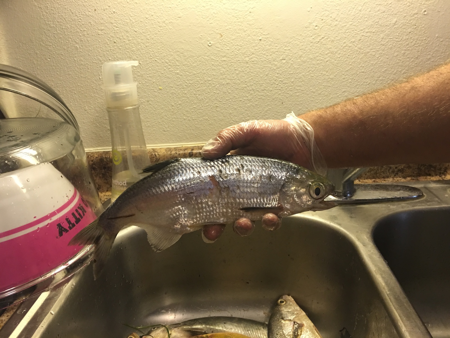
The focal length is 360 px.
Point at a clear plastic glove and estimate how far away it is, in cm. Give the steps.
Location: (268, 145)
Edges: (205, 226), (311, 127)
Apparent size = √((311 - 205)² + (226 - 127)²) = 145 px
Actual size ≈ 18.9 cm
Depth = focal length × actual size / apparent size = 360 × 18.9 / 145 = 46.9 cm
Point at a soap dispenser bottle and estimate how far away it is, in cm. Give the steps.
Location: (123, 126)
Edges: (119, 62), (128, 186)
Apparent size = √((128 - 119)² + (186 - 62)²) = 124 px
Actual size ≈ 17.7 cm
Depth = focal length × actual size / apparent size = 360 × 17.7 / 124 = 51.4 cm
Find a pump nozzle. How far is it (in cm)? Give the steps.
Location: (119, 84)
Edges: (118, 60), (122, 106)
Apparent size = √((122 - 118)² + (106 - 60)²) = 46 px
Actual size ≈ 6.0 cm
Depth = focal length × actual size / apparent size = 360 × 6.0 / 46 = 47.0 cm
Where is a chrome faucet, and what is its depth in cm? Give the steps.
Location: (365, 190)
Edges: (327, 177), (420, 196)
Apparent size = √((420 - 327)² + (196 - 177)²) = 95 px
Actual size ≈ 13.8 cm
Depth = focal length × actual size / apparent size = 360 × 13.8 / 95 = 52.3 cm
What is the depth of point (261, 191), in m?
0.365
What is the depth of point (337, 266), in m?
0.451
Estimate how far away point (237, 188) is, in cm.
36.3
